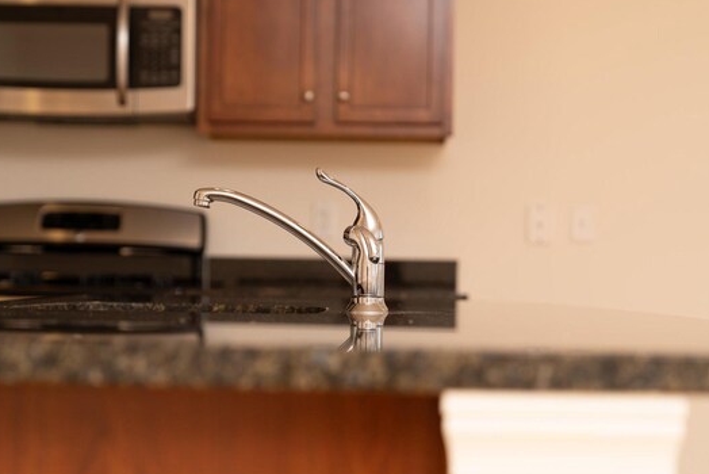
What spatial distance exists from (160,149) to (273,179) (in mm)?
378

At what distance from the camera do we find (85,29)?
2.67m

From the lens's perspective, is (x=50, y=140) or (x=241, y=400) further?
(x=50, y=140)

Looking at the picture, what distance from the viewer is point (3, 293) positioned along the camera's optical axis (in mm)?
2370

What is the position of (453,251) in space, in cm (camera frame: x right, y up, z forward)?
(32, -5, 295)

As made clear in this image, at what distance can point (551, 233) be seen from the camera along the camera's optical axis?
9.68 ft

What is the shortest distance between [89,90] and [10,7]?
13.2 inches

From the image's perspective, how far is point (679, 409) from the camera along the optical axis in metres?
0.67

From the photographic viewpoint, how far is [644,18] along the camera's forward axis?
9.76ft

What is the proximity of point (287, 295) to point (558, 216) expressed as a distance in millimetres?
1052

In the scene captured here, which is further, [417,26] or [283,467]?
[417,26]

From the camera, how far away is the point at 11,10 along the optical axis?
2.67 metres

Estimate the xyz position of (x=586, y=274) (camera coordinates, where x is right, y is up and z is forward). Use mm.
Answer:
(737, -118, 2946)

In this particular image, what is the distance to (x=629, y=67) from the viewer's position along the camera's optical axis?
117 inches

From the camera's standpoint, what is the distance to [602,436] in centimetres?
67

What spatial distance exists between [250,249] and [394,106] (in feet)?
2.25

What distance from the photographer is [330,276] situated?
2909 millimetres

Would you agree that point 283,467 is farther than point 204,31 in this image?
No

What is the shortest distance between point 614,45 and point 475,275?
0.86 m

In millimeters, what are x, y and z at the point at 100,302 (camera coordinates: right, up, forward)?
(-436, -113, 1589)

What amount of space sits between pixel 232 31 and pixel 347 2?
1.12ft
